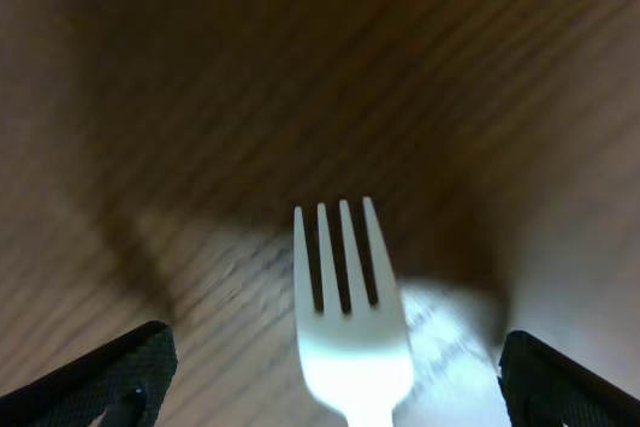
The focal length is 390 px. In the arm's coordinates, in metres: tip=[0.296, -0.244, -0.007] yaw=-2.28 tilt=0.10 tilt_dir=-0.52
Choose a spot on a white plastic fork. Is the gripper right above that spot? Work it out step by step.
White plastic fork: at (353, 344)
Spot straight below the gripper: (333, 358)
Gap right in the picture ~ 0.005 m
Gap up in the picture ~ 0.008 m
Picture right, in the arm's axes = (cos(yaw), sin(yaw)) = (cos(-2.28), sin(-2.28)) = (-0.651, -0.759)
Picture up, in the arm's axes = (-sin(yaw), cos(yaw)) = (0.759, -0.651)
Move = gap right * picture right + gap up * picture up = 0.005 * (-0.651, -0.759) + 0.008 * (0.759, -0.651) = (0.003, -0.009) m
New position = tip + move = (0.296, -0.244) + (0.003, -0.009) = (0.299, -0.253) m
Length of the move = sqrt(0.003**2 + (-0.009)**2) = 0.009 m
Lined up (within 0.02 m)? 0.009 < 0.02, so yes
